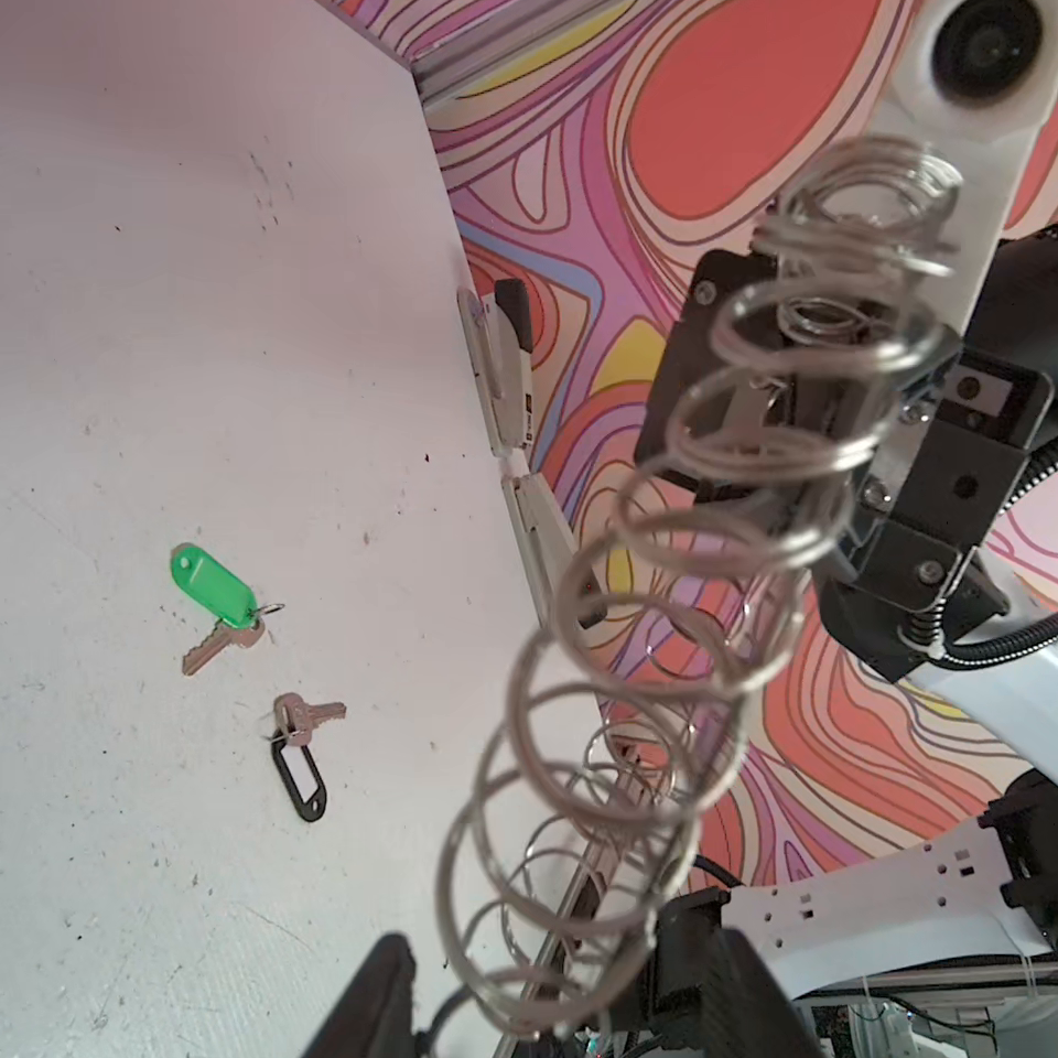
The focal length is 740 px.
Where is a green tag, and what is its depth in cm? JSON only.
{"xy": [206, 583], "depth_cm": 35.1}
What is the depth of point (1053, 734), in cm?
36.0
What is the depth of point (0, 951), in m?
0.24
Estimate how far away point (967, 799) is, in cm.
77.2
